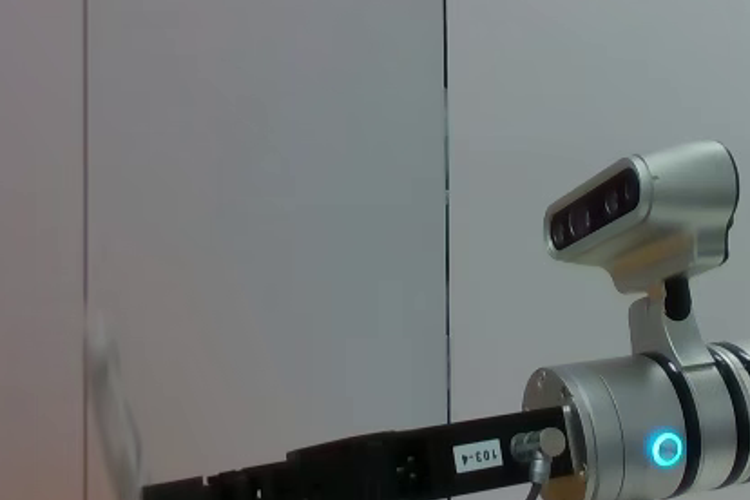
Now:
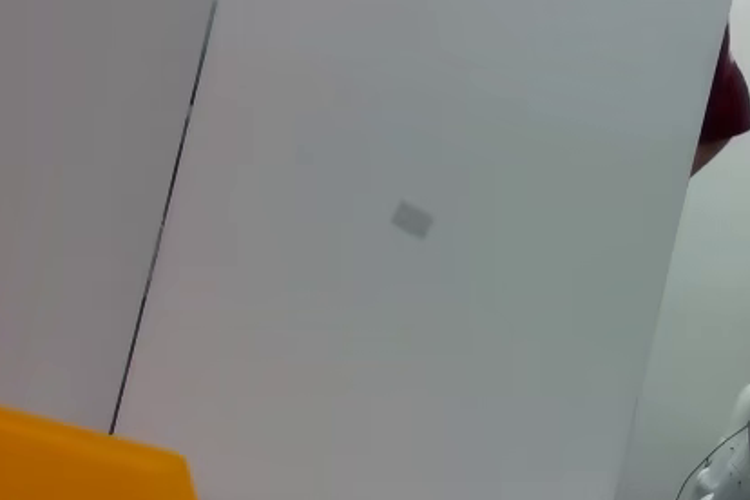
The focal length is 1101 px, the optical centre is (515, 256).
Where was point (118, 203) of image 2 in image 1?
[407, 325]
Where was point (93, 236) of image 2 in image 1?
[392, 360]
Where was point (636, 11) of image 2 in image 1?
out of view
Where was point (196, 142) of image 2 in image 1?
[460, 252]
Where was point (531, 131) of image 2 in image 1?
out of view
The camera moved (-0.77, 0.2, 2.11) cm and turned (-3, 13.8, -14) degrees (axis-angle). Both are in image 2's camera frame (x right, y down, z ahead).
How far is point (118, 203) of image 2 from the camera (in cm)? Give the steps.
Match in image 1: (407, 325)
Lens distortion: small
Corrected for the turn = (407, 325) rotated by (3, -13.8, 14) degrees = (123, 207)
Disparity in x = 123 - 118 = 5 px, too small to triangulate
Estimated depth ≈ 82.3 cm
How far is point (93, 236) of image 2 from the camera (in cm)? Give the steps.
Match in image 1: (392, 360)
Lens distortion: small
Corrected for the turn = (392, 360) rotated by (3, -13.8, 14) degrees = (98, 239)
Disparity in x = 98 - 93 = 5 px, too small to triangulate
Estimated depth ≈ 80.0 cm
